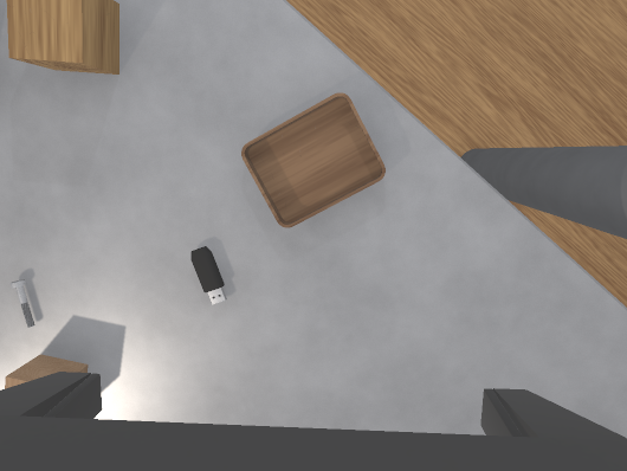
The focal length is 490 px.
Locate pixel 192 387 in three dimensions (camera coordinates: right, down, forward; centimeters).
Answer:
(-10.6, 13.3, 42.8)

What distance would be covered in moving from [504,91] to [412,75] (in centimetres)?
20.6

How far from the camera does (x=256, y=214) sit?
397 millimetres

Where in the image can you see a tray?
(314,160)

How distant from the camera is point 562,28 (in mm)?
1033

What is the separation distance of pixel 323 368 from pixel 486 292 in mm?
149

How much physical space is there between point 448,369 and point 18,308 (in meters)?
0.374

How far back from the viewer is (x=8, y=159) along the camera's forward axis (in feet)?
1.337

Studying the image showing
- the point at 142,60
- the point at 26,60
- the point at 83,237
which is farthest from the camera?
the point at 83,237

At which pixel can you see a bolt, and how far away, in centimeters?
[24, 301], 42.0 centimeters

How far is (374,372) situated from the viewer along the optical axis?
1.348 feet

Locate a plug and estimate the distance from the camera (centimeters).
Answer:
(208,273), 39.8 centimeters

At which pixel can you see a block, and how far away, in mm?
(62, 25), 333 mm

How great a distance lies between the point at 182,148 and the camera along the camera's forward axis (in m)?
0.393

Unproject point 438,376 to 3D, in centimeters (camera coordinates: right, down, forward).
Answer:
(10.5, 11.9, 40.6)

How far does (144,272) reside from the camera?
414mm

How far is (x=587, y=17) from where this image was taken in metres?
1.025

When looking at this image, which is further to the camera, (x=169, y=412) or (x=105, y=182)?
(x=169, y=412)

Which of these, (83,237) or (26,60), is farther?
(83,237)

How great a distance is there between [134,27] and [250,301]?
0.234 m

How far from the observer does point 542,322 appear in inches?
15.38
